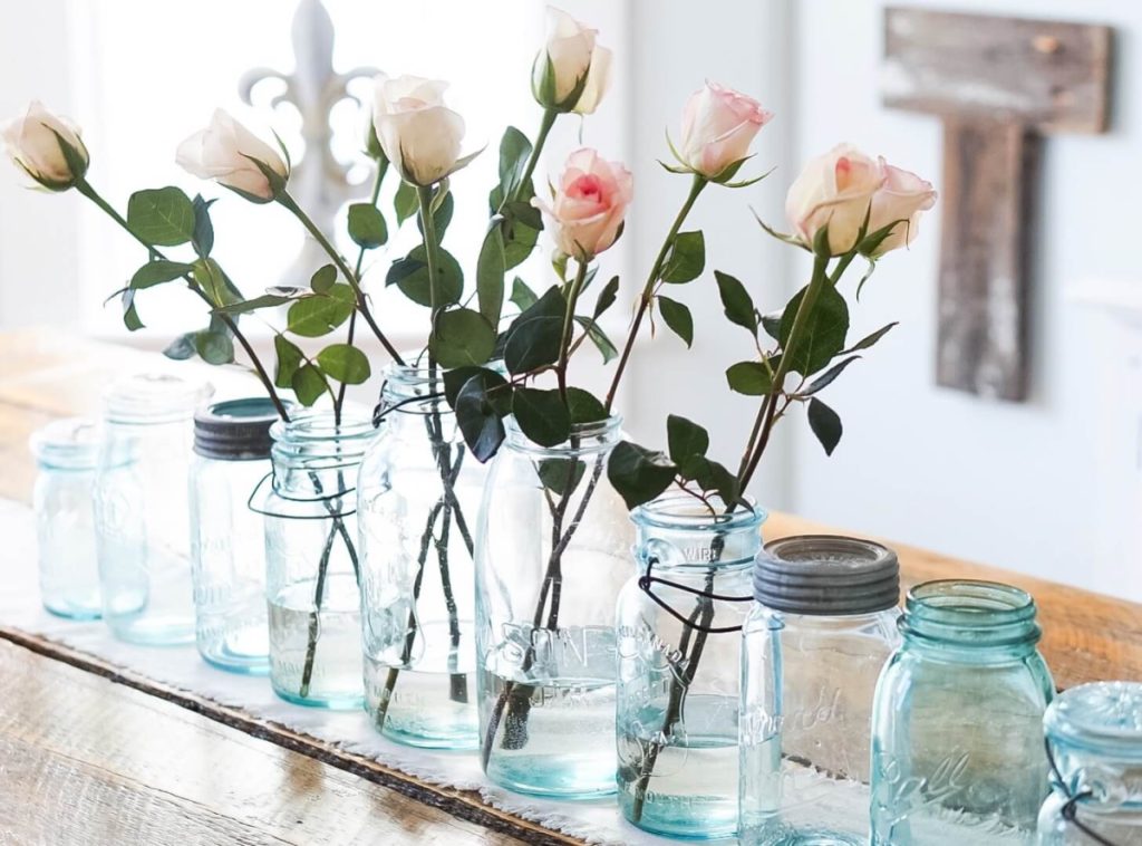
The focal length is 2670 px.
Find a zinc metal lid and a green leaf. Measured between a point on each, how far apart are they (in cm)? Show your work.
Zinc metal lid: at (826, 576), depth: about 140.1 cm
Green leaf: at (491, 275), depth: about 153.5 cm
Difference across the image: about 24.4 cm
Depth difference = 153.5 - 140.1 = 13.4 cm
Total distance = sqrt(difference across the image^2 + depth difference^2) = sqrt(24.4^2 + 13.4^2) = 27.8 cm
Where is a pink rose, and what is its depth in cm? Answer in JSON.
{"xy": [588, 204], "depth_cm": 142.8}
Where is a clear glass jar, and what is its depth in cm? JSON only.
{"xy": [549, 613], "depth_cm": 156.0}
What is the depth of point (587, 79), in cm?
151.5
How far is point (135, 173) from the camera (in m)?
4.085
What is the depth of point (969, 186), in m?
3.544
